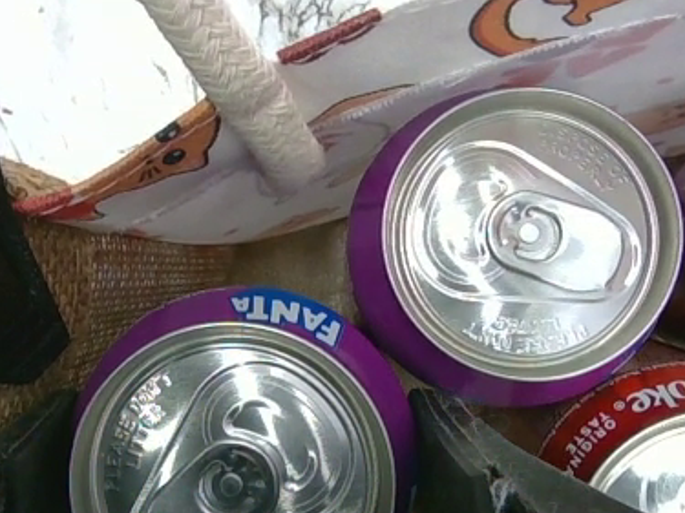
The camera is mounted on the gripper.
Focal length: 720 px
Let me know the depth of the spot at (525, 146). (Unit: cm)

13.8

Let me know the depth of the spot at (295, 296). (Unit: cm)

12.7

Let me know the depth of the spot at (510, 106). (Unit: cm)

13.8

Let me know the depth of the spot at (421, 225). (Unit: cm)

13.9

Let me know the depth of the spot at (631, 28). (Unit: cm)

13.1

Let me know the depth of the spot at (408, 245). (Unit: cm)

13.8

